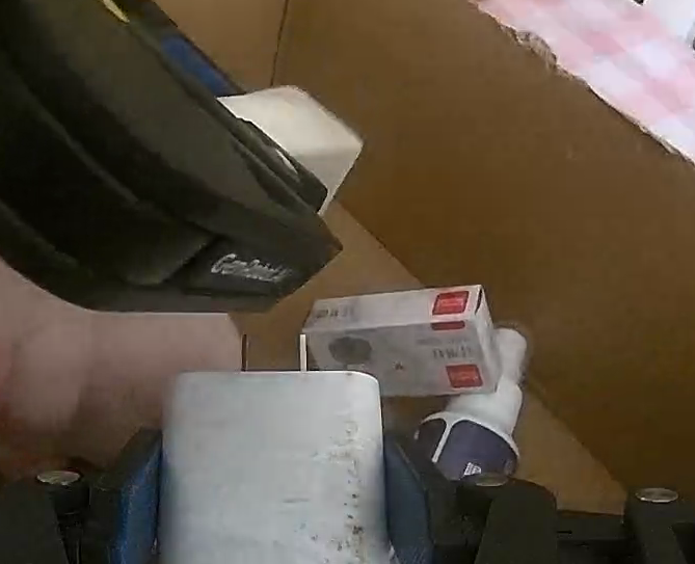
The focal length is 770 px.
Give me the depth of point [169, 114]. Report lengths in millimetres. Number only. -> 85
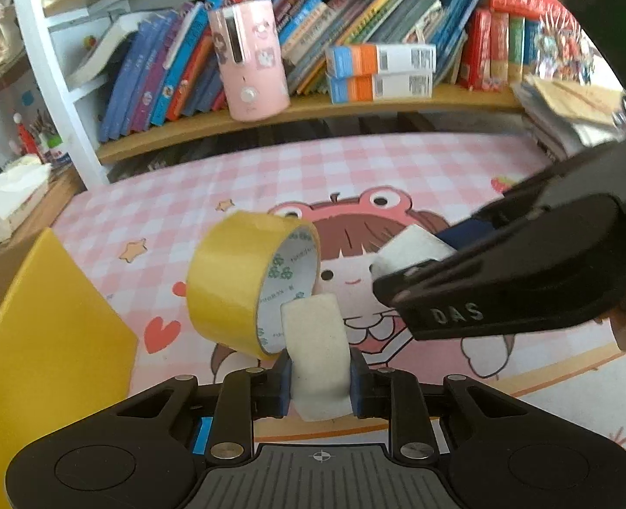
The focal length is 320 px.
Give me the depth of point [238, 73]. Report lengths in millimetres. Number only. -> 356
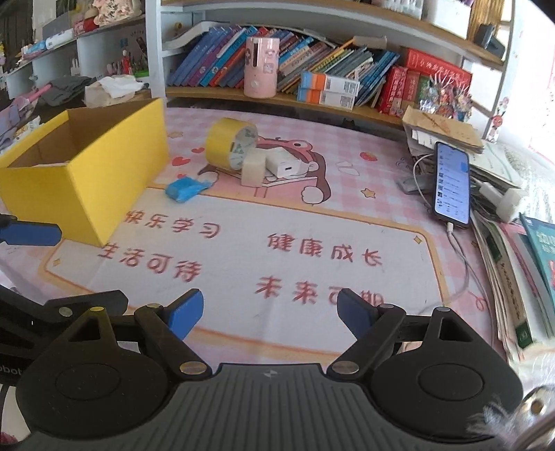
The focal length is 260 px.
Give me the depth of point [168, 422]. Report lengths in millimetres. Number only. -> 37
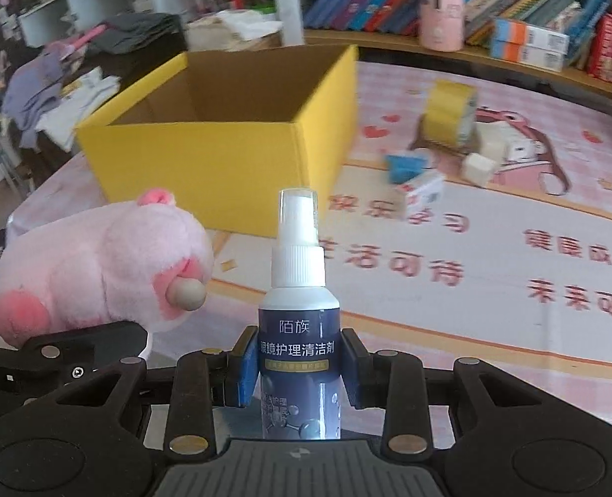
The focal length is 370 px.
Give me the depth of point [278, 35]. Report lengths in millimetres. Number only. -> 724
